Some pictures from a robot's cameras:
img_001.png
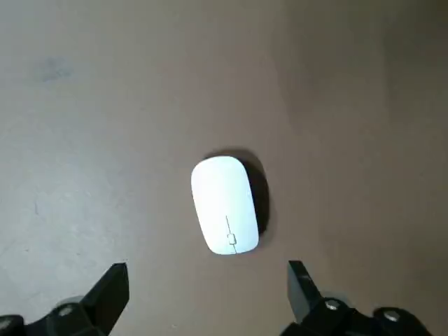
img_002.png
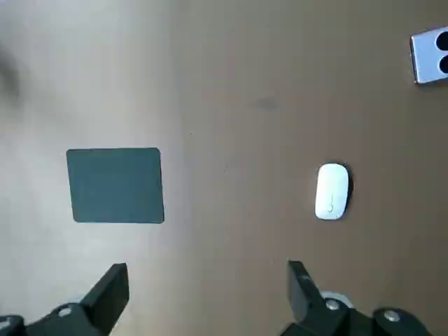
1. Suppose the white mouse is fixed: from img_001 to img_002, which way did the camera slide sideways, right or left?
Left.
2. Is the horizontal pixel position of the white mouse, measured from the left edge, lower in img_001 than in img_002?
Yes.
